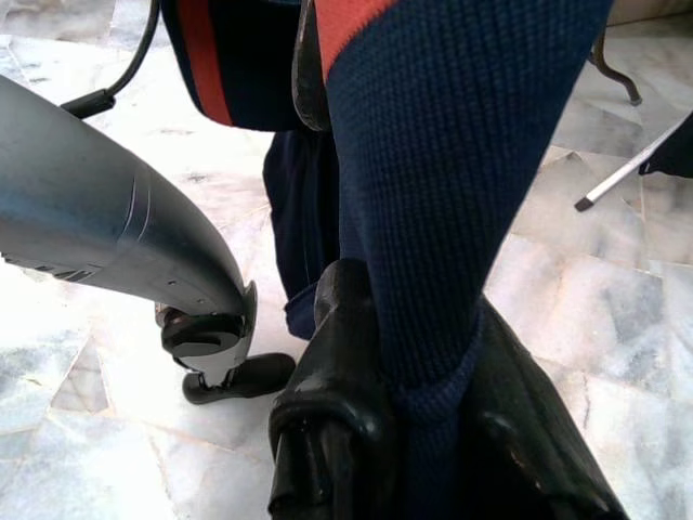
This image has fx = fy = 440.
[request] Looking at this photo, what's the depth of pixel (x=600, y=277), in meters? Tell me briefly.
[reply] Seen from the camera, pixel (x=600, y=277) lies at a depth of 0.853 meters.
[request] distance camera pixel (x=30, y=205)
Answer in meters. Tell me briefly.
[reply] Pixel (x=30, y=205) appears at a camera distance of 0.214 meters.
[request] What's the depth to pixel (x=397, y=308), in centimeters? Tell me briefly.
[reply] In this image, the depth of pixel (x=397, y=308) is roughly 5.7 centimeters.
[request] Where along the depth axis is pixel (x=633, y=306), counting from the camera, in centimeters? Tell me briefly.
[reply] Pixel (x=633, y=306) is at a depth of 82.8 centimeters.
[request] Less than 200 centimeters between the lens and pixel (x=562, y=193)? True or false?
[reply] true
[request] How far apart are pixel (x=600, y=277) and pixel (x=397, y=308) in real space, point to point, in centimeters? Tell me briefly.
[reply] Measured in 3D, the distance from pixel (x=600, y=277) to pixel (x=397, y=308) is 94.0 centimeters.
